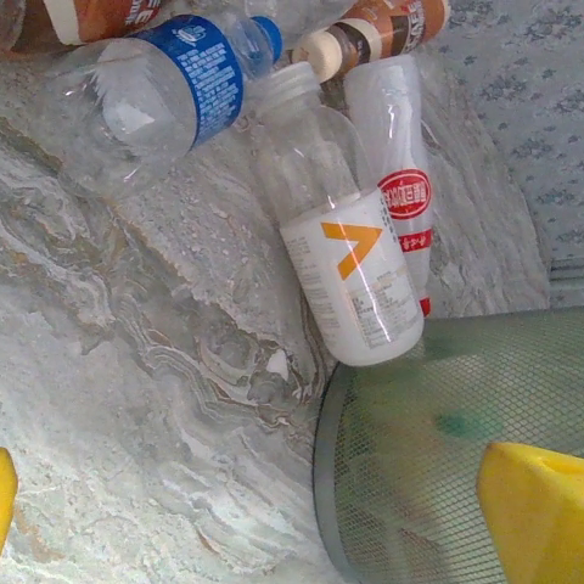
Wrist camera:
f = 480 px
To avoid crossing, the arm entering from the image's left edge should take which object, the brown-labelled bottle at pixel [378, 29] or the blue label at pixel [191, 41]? the blue label
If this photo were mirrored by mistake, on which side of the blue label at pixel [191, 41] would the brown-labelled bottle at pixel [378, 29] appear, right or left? left
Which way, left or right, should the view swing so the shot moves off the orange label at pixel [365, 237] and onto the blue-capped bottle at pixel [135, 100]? left
